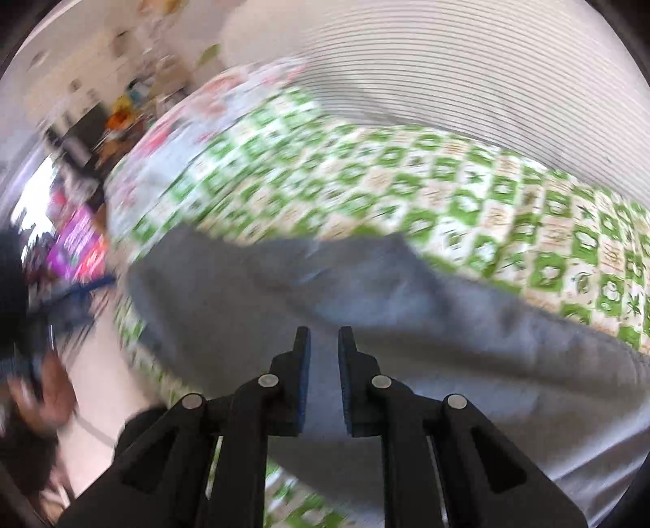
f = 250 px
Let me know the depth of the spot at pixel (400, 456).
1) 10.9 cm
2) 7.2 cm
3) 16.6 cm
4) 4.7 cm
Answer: 4
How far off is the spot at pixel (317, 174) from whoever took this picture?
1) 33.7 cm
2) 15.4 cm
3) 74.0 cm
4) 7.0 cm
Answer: 1
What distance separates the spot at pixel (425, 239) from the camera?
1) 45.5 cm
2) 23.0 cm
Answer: 2
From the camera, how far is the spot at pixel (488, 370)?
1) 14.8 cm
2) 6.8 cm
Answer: 1
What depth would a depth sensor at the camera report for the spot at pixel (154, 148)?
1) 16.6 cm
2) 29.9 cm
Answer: 2
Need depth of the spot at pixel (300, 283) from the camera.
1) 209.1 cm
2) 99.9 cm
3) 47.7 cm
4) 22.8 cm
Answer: 4
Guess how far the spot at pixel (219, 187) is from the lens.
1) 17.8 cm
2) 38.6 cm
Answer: 2
